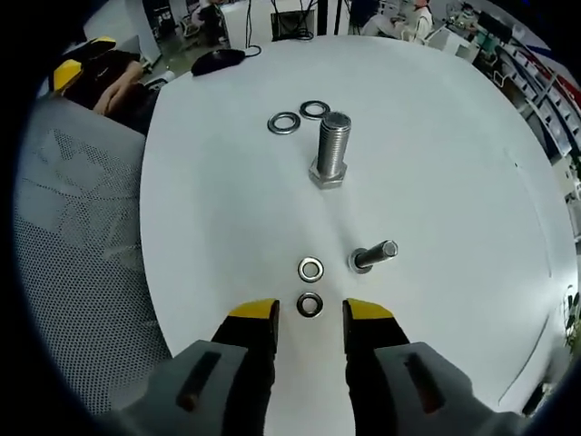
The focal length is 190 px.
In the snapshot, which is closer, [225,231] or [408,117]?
[225,231]

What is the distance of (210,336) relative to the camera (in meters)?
0.116

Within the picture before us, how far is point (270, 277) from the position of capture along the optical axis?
0.134 metres

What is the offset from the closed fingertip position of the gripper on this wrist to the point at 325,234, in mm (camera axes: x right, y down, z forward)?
(7, -42, 17)

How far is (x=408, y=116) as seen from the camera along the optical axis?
19.6cm

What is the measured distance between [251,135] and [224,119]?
0.052 metres

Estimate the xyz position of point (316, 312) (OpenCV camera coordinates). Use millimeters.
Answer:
(10, 66, 121)

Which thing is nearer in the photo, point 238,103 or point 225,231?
point 225,231

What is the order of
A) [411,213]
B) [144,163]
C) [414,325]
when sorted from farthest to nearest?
1. [144,163]
2. [411,213]
3. [414,325]

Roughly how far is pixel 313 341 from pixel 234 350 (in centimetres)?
7.5

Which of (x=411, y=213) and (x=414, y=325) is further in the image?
(x=411, y=213)

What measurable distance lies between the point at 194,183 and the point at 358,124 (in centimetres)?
18.0

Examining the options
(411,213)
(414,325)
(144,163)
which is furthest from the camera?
(144,163)

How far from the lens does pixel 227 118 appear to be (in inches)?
7.67

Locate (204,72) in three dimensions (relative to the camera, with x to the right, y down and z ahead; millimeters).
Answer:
(-182, -272, 248)

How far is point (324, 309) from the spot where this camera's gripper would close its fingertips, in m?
0.012

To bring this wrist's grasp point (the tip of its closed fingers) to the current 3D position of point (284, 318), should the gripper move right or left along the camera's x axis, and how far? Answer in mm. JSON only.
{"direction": "left", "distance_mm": 23}

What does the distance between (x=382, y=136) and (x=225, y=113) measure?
0.186 meters

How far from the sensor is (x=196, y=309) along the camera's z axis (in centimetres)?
12.4

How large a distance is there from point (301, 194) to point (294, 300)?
3.25 inches

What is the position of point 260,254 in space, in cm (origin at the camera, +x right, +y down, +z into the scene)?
(-3.0, 2.8, 14.0)

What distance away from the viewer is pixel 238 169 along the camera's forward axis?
0.549 ft

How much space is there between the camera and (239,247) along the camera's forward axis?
14.2 cm

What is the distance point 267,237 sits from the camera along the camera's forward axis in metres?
0.144

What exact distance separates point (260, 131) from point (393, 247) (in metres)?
0.170

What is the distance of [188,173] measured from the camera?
0.168 meters

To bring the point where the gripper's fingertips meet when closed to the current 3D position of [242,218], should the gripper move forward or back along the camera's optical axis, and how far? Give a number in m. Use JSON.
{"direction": "forward", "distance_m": 0.022}
